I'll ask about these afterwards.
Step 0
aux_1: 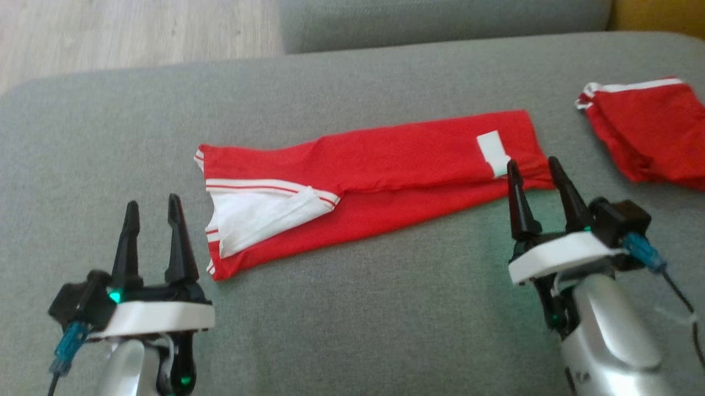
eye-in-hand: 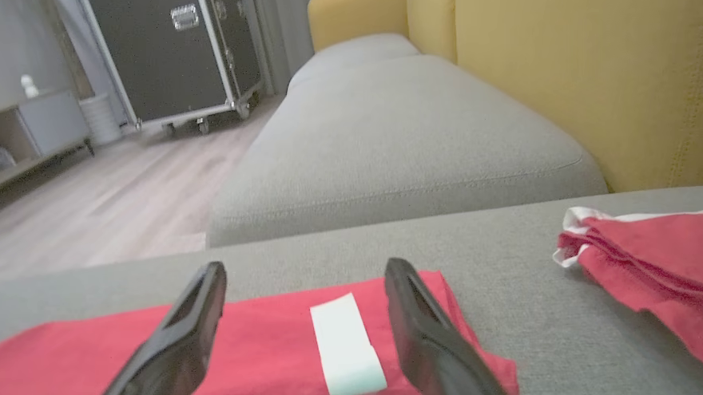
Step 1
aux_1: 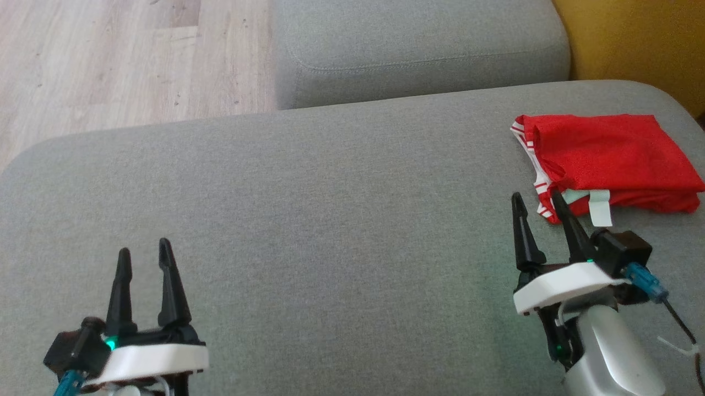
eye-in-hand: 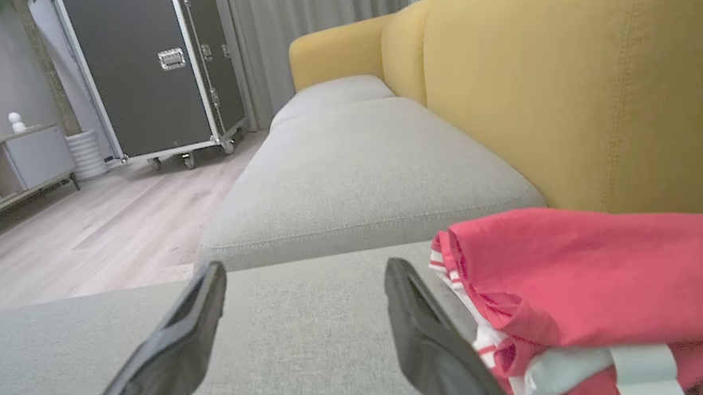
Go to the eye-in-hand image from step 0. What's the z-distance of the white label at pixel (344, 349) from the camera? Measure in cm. 18.4
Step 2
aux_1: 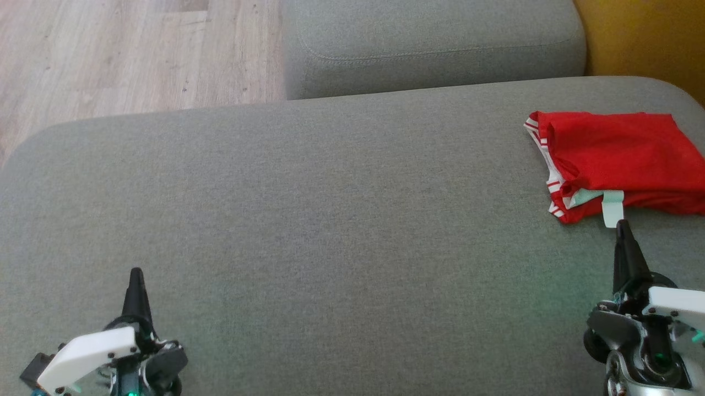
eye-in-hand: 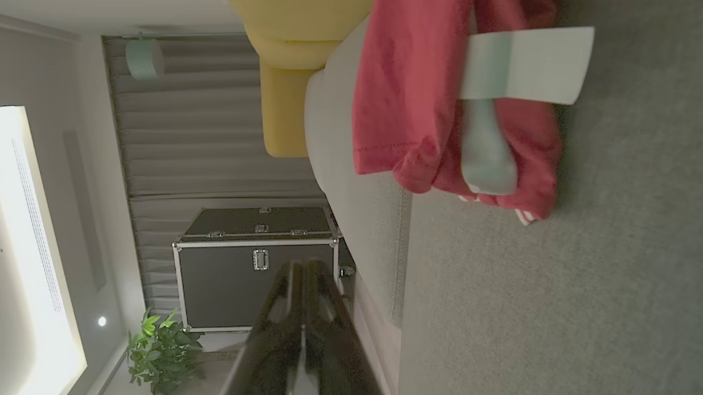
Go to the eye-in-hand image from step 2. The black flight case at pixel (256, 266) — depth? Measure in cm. 272.9
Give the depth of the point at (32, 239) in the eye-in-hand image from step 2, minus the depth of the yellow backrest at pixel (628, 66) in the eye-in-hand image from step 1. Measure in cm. 218.8
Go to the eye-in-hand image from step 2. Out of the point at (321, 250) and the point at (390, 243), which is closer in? point at (390, 243)
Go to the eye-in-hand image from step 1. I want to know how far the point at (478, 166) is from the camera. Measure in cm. 68.3
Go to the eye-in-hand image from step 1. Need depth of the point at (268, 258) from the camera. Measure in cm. 57.3
